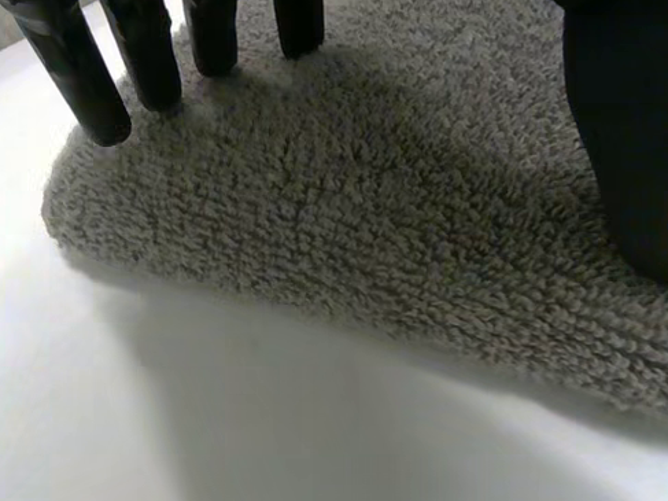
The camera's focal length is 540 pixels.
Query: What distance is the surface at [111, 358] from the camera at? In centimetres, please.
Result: Around 16.0 cm.
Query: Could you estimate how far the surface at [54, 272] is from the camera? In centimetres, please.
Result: Around 19.6 cm.
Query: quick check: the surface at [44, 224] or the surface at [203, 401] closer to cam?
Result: The surface at [203, 401].
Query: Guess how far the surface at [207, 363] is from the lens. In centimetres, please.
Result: Around 15.2 cm.
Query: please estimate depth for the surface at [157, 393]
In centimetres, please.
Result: Around 14.7 cm.
